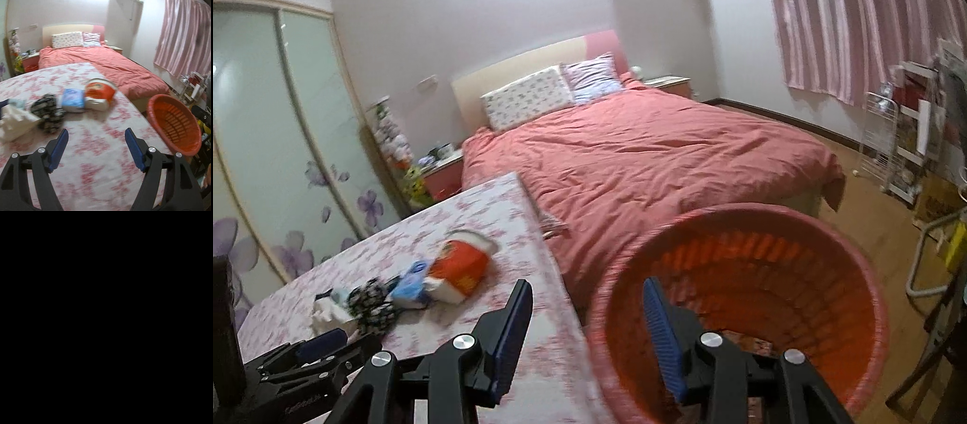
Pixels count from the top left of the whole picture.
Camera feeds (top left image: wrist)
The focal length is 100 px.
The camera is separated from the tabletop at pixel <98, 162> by 150 mm.
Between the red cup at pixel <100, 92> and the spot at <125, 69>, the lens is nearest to the red cup at pixel <100, 92>.
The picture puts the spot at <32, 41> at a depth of 1335 mm.
